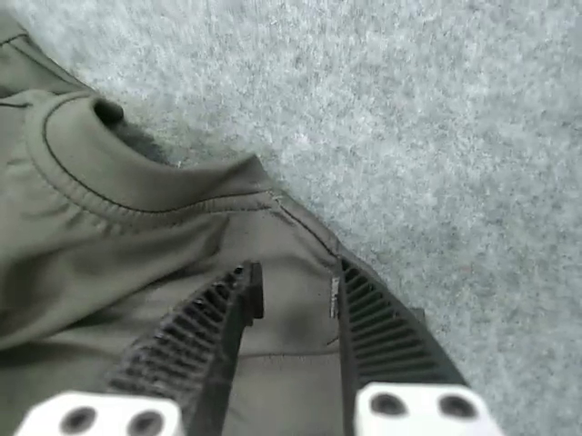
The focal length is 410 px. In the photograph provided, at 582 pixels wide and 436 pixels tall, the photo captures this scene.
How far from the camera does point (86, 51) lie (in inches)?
7.25

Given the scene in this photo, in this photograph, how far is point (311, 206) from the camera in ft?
0.55

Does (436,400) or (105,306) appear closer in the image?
(436,400)

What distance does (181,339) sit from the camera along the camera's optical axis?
0.10 metres

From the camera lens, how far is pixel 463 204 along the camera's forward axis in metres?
0.17

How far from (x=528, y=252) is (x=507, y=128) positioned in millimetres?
50

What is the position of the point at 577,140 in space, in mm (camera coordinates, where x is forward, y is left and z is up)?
(162, -115, 28)

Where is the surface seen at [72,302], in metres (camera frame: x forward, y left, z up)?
(0.149, 0.076, -0.033)

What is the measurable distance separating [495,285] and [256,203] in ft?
0.33

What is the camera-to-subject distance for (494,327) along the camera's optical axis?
0.16 metres

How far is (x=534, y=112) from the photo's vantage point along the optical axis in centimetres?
16.4

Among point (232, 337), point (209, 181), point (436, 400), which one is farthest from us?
point (209, 181)

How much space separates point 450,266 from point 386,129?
61 millimetres

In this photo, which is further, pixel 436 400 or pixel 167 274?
pixel 167 274

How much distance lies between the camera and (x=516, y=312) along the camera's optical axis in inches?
6.51

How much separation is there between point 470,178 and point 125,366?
14.1 centimetres

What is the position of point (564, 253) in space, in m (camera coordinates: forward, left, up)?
(0.166, -0.112, -0.017)

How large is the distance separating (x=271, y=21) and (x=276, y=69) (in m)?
0.02

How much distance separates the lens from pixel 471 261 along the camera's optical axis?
167 millimetres

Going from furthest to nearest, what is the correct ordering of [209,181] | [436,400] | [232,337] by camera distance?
[209,181] > [232,337] > [436,400]

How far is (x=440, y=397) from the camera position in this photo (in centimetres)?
7.6

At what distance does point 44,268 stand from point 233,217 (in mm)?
68
